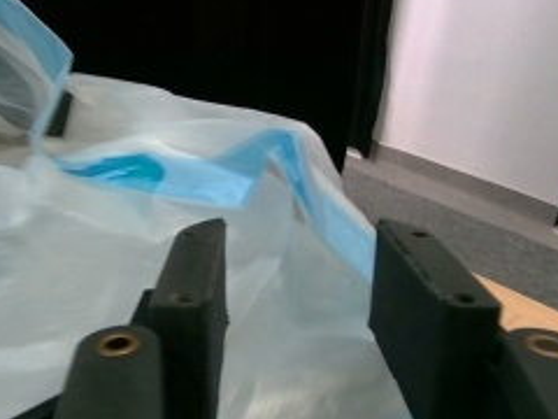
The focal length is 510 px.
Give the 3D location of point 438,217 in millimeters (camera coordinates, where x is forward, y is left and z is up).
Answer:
(1754, -542, -30)

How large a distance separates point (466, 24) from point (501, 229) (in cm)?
66.3

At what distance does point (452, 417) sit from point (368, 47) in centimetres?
180.5

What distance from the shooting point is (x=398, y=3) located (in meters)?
1.718

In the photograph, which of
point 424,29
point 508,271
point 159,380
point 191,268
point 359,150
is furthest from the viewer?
point 359,150

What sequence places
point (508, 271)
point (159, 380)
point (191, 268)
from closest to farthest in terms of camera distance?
point (159, 380)
point (191, 268)
point (508, 271)

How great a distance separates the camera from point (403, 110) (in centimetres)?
188.0

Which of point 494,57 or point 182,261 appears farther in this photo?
point 494,57

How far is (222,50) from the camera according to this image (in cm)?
154.5

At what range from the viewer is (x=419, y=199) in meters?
1.850

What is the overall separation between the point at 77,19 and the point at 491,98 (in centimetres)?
126.8

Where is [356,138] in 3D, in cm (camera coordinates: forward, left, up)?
(203.5, -30.6, 27.9)

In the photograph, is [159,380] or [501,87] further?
[501,87]

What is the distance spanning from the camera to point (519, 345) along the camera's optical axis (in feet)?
0.223

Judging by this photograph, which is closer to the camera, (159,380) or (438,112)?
(159,380)

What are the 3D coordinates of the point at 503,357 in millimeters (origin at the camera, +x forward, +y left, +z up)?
(70, -31, -20)

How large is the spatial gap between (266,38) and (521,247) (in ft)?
3.417

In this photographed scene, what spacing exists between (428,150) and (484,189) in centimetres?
24.0

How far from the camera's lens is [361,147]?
6.620 feet

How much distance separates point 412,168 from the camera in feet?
6.410

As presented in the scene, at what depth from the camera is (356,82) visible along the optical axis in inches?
61.19

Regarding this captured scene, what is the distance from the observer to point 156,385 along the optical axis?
59 millimetres

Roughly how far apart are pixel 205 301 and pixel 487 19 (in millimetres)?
1756
